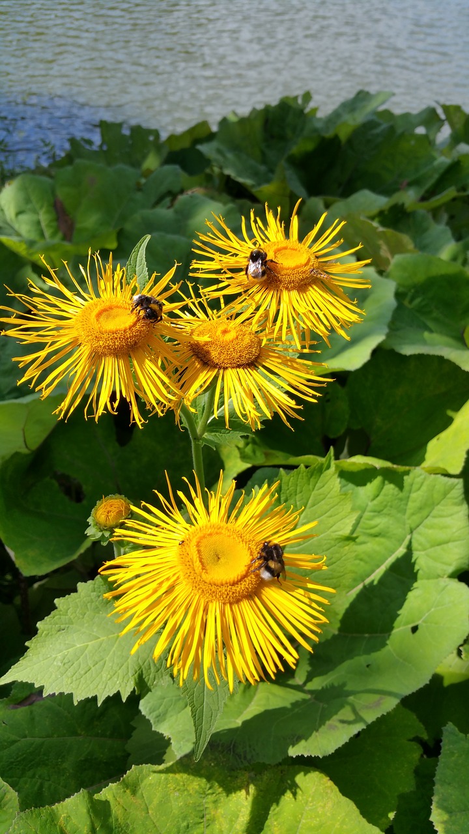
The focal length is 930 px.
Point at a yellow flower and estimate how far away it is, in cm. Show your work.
Location: (218, 584)
Edges: (116, 536), (320, 631)
Size in the image = sqrt((320 - 116)^2 + (631 - 536)^2) = 225 px
True size: about 7.9 cm
Depth = focal length * true size / size in the image = 930 * 7.9 / 225 = 32.7 cm
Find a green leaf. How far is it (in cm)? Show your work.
Location: (365, 330)
Edges: (333, 371), (388, 280)
Size in the image = sqrt((388 - 333)^2 + (371 - 280)^2) = 106 px
True size: about 6.6 cm
Depth = focal length * true size / size in the image = 930 * 6.6 / 106 = 57.9 cm
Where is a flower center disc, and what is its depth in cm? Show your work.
Location: (219, 562)
Edges: (193, 529), (245, 597)
Size in the image = sqrt((245 - 193)^2 + (597 - 529)^2) = 86 px
True size: about 3.0 cm
Depth = focal length * true size / size in the image = 930 * 3.0 / 86 = 32.4 cm
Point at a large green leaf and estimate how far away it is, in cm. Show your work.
Location: (256, 142)
Edges: (218, 167), (306, 103)
Size in the image = sqrt((306 - 218)^2 + (167 - 103)^2) = 109 px
True size: about 11.2 cm
Depth = focal length * true size / size in the image = 930 * 11.2 / 109 = 95.6 cm
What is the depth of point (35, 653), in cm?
38.5
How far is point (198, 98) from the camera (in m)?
1.346
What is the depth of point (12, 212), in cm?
76.8
